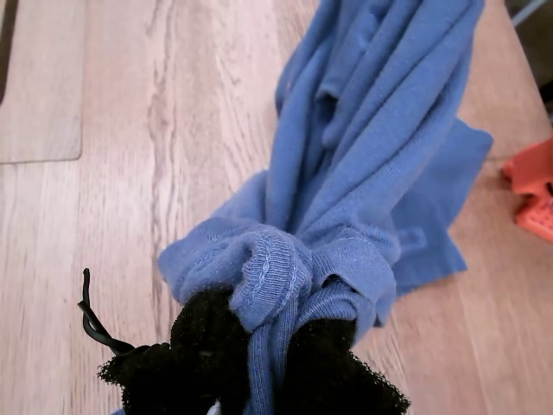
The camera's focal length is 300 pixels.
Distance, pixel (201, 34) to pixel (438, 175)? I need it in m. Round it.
Around 0.31 m.
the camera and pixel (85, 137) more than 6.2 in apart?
yes
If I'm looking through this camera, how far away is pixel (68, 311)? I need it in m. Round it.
That's 0.26 m.
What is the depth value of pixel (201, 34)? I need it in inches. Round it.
Roughly 14 in.
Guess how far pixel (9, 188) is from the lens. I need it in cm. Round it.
It's roughly 28 cm from the lens.
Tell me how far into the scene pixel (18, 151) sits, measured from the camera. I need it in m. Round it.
The camera is 0.29 m from pixel (18, 151).
